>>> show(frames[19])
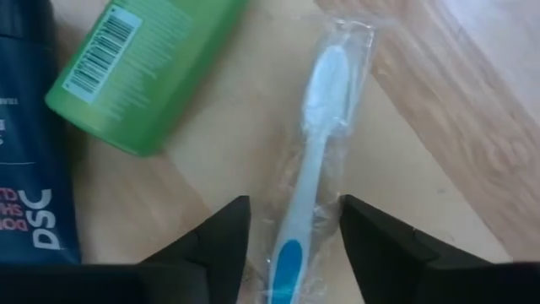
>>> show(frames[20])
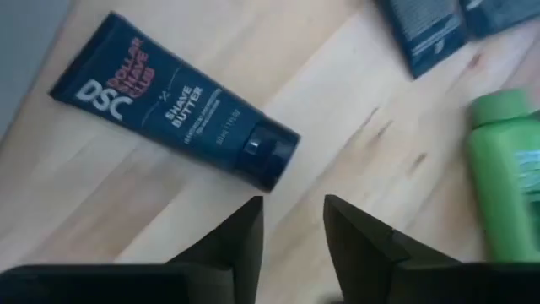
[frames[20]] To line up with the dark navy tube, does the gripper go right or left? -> left
